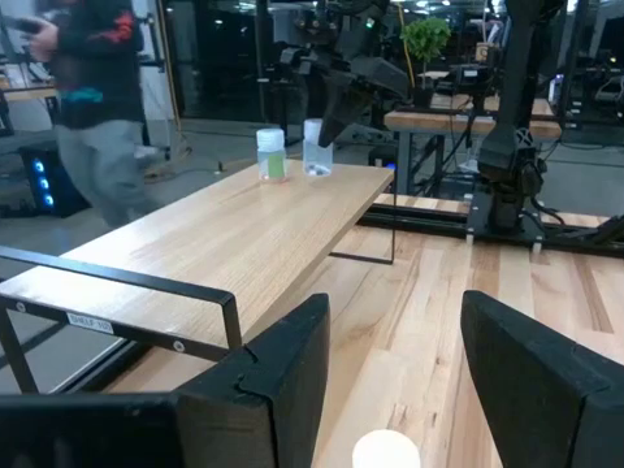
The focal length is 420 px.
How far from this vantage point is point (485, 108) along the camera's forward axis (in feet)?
6.23

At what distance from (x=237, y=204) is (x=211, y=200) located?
1.34 inches

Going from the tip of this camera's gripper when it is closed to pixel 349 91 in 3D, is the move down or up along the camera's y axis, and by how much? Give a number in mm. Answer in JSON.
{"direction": "up", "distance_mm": 170}

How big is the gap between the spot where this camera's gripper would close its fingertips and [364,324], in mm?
401

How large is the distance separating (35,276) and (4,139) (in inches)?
142.43

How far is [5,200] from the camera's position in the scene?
343.8cm

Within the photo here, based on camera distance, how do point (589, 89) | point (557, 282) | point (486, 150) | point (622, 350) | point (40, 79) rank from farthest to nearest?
point (40, 79) > point (589, 89) > point (486, 150) > point (557, 282) > point (622, 350)

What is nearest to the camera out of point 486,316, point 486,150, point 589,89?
point 486,316

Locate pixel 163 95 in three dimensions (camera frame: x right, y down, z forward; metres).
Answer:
(-1.478, -1.392, 4.411)

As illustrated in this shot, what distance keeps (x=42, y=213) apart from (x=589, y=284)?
3.53 m

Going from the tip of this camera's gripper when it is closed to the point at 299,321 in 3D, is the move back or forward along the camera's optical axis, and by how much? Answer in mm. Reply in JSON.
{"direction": "back", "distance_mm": 21}

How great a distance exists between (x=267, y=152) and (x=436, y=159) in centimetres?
250.9

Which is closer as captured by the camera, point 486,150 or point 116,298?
point 116,298

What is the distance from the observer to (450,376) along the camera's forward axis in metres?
0.41

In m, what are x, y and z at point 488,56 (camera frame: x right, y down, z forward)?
(0.876, -0.883, 2.009)

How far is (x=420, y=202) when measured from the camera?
0.86m

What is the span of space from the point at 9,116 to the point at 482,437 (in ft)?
13.70

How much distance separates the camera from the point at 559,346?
0.07m

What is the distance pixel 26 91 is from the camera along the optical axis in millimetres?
3244

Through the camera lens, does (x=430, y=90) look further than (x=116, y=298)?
Yes

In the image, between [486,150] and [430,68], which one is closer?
[486,150]

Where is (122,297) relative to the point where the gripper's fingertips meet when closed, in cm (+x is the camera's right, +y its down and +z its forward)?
(-14.8, 2.2, 18.8)

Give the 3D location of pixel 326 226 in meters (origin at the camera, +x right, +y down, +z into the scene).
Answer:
(0.015, -0.007, 0.399)

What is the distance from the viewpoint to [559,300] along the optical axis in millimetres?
517

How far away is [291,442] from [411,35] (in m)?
2.45

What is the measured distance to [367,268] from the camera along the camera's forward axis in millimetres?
622

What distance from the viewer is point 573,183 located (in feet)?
10.67
